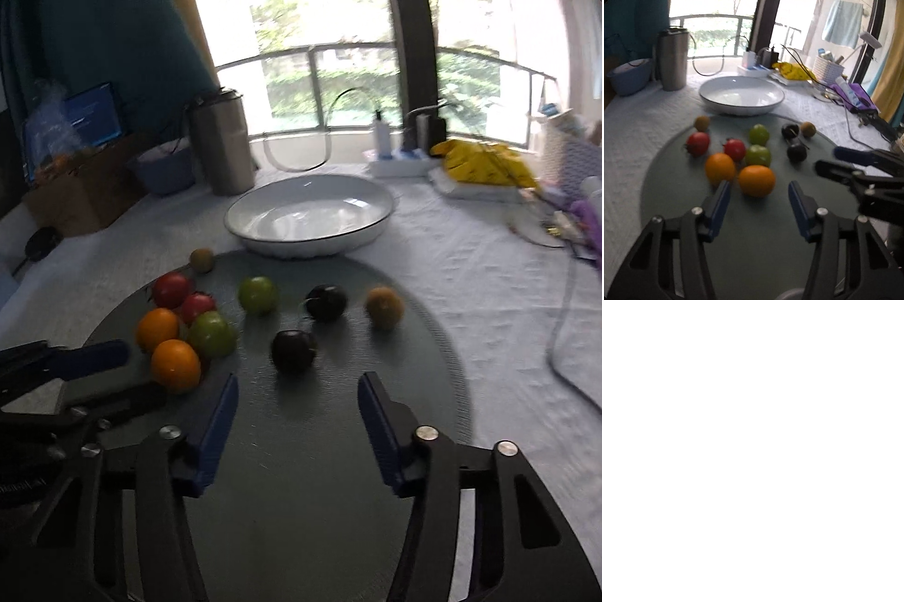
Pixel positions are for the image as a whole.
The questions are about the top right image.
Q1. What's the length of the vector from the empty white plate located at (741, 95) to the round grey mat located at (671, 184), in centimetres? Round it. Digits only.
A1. 23

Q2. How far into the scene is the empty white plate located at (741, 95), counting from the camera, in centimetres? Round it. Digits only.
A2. 30

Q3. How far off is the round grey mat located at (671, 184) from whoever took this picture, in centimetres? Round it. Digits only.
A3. 14

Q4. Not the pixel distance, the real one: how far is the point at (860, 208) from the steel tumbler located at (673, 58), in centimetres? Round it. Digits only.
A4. 40

